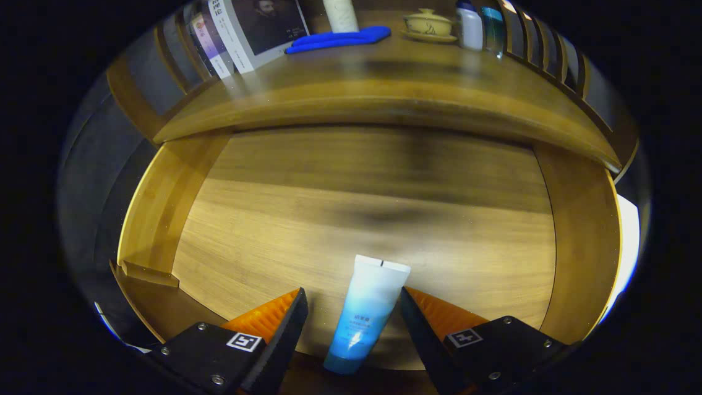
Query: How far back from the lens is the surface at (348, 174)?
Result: 22.2 cm.
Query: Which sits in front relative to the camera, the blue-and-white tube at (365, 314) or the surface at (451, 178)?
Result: The blue-and-white tube at (365, 314).
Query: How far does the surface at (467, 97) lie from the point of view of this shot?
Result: 9.4 cm.
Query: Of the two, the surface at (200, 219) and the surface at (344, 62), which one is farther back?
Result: The surface at (200, 219).
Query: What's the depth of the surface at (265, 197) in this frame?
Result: 22.5 cm.
